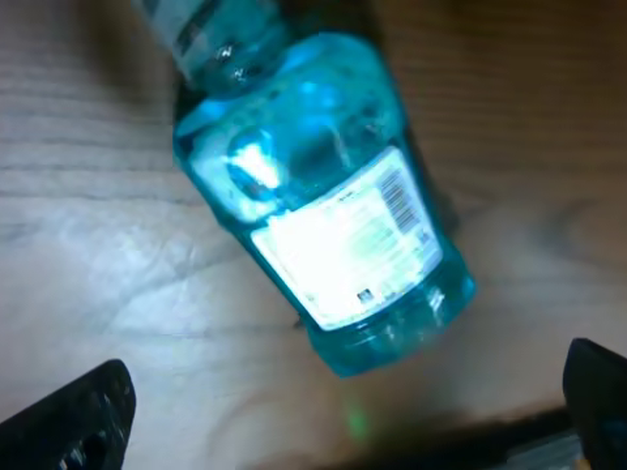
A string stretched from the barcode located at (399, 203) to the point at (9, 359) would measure 6.5 inches.
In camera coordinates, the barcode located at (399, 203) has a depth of 5.9 inches.
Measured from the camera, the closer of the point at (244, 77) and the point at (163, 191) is the point at (244, 77).
